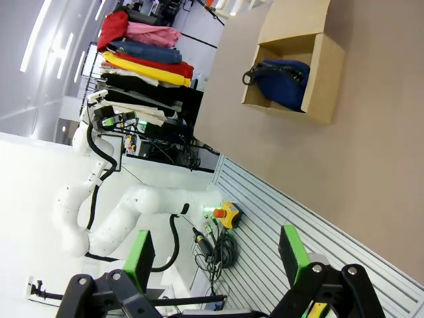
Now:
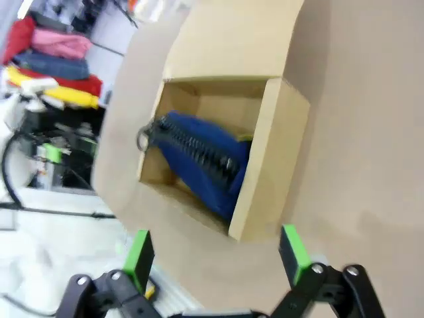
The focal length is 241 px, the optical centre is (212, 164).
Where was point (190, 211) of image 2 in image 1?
[278, 111]
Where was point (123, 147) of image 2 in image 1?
[224, 100]
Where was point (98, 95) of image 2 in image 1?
[190, 78]
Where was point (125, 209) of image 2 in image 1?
[225, 143]
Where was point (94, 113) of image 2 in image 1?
[186, 94]
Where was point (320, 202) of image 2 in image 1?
[353, 101]
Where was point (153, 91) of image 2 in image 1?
[248, 59]
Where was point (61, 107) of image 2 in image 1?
[157, 86]
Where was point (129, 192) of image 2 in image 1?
[229, 129]
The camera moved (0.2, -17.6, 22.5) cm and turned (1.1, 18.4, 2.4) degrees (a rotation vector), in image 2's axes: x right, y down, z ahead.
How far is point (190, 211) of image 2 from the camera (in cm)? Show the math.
Same point in image 1: (278, 111)
Lens distortion: small
Corrected for the turn = (278, 111) rotated by (-1.1, -18.4, -2.4) degrees = (197, 116)
Parallax in y = 116 - 211 = -95 px
Pixels from centre = 116 - 164 = -48 px
Depth = (focal length * move down - pixels from centre * move ahead) / parallax = (241 * (-17.6) - (-48) * 22.5) / (-95) = (-4241.6 - (-1080)) / (-95) = -3161.6 / (-95) = 33.3 cm
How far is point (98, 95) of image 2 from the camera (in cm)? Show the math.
Same point in image 1: (190, 78)
Lens distortion: too large to triangulate
Depth ≈ 158.4 cm
